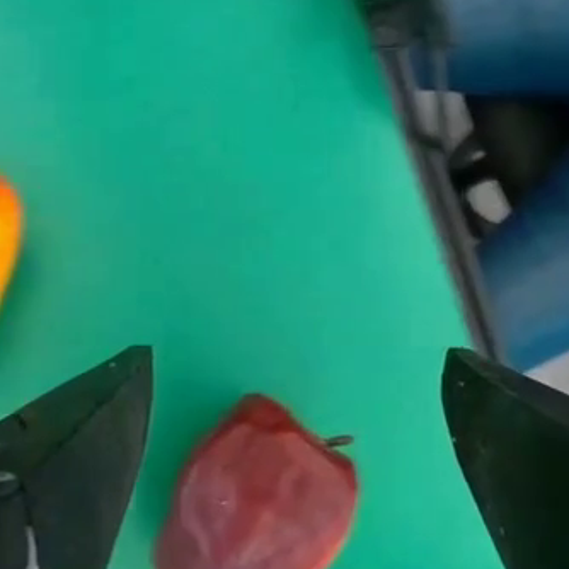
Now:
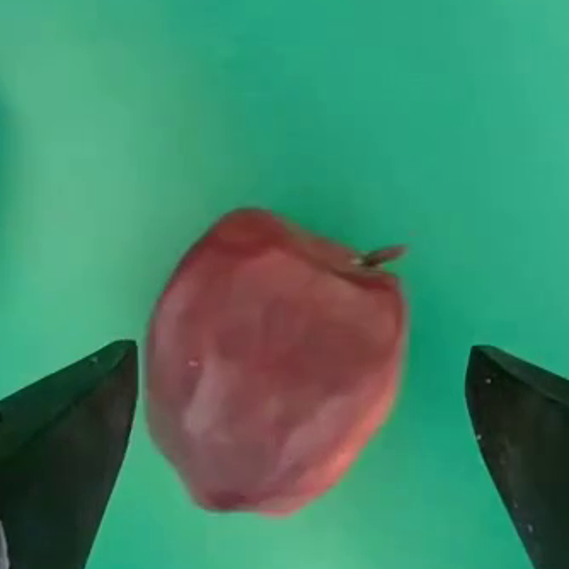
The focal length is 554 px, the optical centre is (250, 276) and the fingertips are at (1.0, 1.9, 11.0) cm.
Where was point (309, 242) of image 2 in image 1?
[302, 425]
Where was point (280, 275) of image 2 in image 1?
[290, 446]
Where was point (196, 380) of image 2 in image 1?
[227, 515]
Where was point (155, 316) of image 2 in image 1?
[195, 463]
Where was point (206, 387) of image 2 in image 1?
[234, 522]
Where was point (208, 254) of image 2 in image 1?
[243, 425]
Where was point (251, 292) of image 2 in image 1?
[269, 456]
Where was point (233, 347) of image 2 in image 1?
[255, 494]
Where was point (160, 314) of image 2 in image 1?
[201, 465]
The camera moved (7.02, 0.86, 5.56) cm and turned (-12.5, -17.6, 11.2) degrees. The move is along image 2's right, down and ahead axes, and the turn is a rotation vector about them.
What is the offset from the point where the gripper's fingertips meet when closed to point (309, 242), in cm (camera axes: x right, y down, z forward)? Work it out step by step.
Same point in image 1: (302, 425)
Lens distortion: small
Without the rotation = (302, 425) rotated by (12.5, 17.6, -11.2) degrees = (498, 277)
Shift in x = 498 - 309 = 189 px
Pixels from centre = 498 - 250 = 248 px
Depth = (focal length * move right - pixels from centre * move ahead) / shift = (554 * 7.02 - 248 * 5.56) / 189 = (3889.08 - 1378.88) / 189 = 2510.2 / 189 = 13.3 cm
Right of the camera = (x - centre x) * depth / focal length = (309 - 250) * 13.3 / 554 = 1.4 cm
Down from the camera = (y - centre y) * depth / focal length = (242 - 276) * 13.3 / 554 = -0.8 cm
From the fingertips = (right, down, depth) - fingertips = (1.4, -0.8, 13.3) - (1.0, 1.9, 11.0) = (0.4, -2.7, 2.3) cm
Would the fingertips close on that exact spot? no
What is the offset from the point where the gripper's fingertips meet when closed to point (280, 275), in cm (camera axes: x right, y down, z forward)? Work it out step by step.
Same point in image 1: (290, 446)
Lens distortion: small
Without the rotation = (290, 446) rotated by (12.5, 17.6, -11.2) degrees = (488, 300)
Shift in x = 488 - 280 = 208 px
Pixels from centre = 488 - 250 = 238 px
Depth = (focal length * move right - pixels from centre * move ahead) / shift = (554 * 7.02 - 238 * 5.56) / 208 = (3889.08 - 1323.28) / 208 = 2565.8 / 208 = 12.3 cm
Right of the camera = (x - centre x) * depth / focal length = (280 - 250) * 12.3 / 554 = 0.7 cm
Down from the camera = (y - centre y) * depth / focal length = (275 - 276) * 12.3 / 554 = 0.0 cm
From the fingertips = (right, down, depth) - fingertips = (0.7, 0.0, 12.3) - (1.0, 1.9, 11.0) = (-0.3, -1.9, 1.3) cm
Would the fingertips close on that exact spot? no
